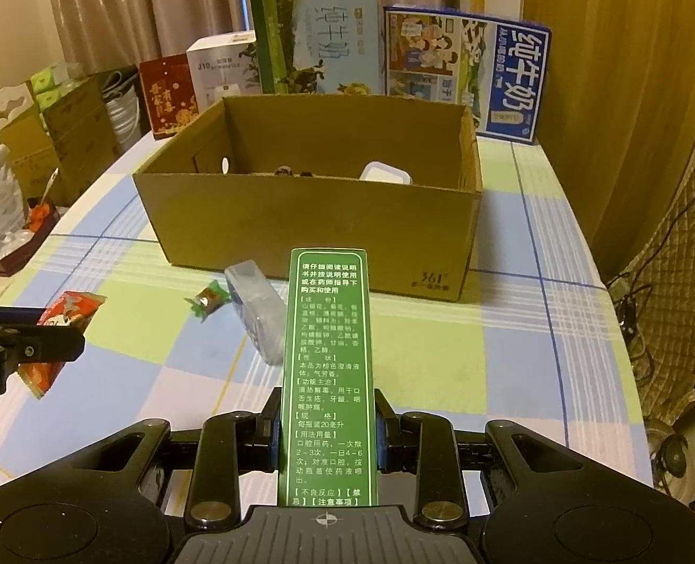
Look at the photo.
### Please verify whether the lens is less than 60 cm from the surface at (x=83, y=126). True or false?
false

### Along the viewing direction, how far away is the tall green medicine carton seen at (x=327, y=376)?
From the look of it, the tall green medicine carton seen at (x=327, y=376) is 11.7 cm from the camera.

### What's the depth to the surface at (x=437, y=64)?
Seen from the camera, the surface at (x=437, y=64) lies at a depth of 59.5 cm.

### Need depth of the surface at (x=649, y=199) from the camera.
The depth at the surface at (x=649, y=199) is 77.1 cm.

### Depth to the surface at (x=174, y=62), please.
Along the camera's viewing axis, the surface at (x=174, y=62) is 61.2 cm out.

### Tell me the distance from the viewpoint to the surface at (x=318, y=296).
The depth of the surface at (x=318, y=296) is 13.4 cm.

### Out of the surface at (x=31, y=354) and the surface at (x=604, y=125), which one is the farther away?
When the surface at (x=31, y=354) and the surface at (x=604, y=125) are compared by camera distance, the farther is the surface at (x=604, y=125).

